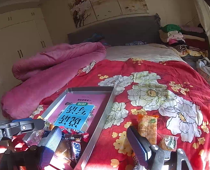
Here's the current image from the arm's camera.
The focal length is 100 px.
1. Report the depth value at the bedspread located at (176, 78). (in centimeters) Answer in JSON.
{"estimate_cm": 37.0}
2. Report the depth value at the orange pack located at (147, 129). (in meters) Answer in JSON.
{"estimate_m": 0.173}
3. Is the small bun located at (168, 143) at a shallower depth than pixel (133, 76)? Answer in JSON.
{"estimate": true}
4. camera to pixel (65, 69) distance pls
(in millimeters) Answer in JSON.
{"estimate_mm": 634}
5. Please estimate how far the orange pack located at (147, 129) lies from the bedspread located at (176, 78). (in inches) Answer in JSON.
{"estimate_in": 13.3}
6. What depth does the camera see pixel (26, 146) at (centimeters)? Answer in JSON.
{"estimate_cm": 19.7}
